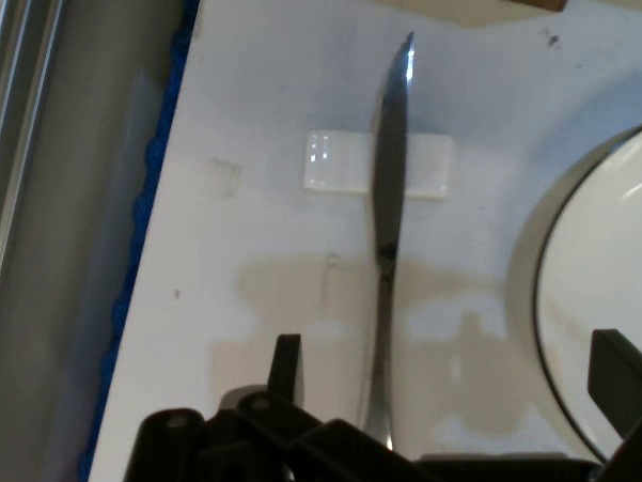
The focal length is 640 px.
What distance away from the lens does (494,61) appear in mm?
319

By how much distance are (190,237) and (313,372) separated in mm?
100

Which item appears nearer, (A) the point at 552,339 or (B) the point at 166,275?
(A) the point at 552,339

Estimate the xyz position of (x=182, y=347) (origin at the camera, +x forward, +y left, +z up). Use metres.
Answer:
(0.360, 0.077, -0.059)

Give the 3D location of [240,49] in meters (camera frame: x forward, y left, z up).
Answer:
(0.352, 0.043, 0.104)

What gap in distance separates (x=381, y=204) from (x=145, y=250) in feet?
0.452

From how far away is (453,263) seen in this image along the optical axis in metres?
0.323

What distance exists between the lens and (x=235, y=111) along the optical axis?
353 mm

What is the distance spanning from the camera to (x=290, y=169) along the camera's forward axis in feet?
1.131

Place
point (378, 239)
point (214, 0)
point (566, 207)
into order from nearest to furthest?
point (566, 207) → point (378, 239) → point (214, 0)

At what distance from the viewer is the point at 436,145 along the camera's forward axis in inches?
12.28

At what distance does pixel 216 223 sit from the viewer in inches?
13.98

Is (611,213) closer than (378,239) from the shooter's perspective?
Yes

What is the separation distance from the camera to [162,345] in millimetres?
363

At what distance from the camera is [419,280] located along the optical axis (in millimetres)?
327

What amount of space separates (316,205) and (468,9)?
124mm

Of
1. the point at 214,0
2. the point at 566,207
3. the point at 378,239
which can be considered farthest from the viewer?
the point at 214,0

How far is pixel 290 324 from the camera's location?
1.129ft

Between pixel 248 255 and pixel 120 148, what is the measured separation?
29.9 cm

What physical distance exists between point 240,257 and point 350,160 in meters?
0.082

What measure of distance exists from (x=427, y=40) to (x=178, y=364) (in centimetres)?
21.8

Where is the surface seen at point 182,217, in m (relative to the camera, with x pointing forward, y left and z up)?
(0.360, 0.077, 0.013)

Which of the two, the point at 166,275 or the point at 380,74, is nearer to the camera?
the point at 380,74
